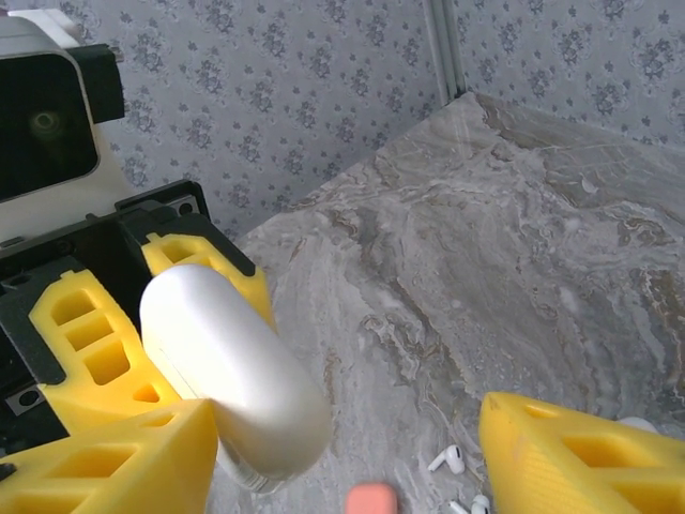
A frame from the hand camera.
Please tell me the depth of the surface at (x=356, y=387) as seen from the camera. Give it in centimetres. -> Maybe 44.4 cm.
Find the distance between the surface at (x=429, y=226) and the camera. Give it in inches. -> The surface at (x=429, y=226) sits about 22.5 in away.
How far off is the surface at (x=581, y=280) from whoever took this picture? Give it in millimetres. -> I'd say 439 mm.
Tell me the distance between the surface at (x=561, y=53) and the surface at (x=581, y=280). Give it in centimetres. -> Around 36.1 cm, point to point.
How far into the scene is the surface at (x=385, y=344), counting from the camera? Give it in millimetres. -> Around 469 mm.
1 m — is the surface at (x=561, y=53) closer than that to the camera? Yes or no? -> yes
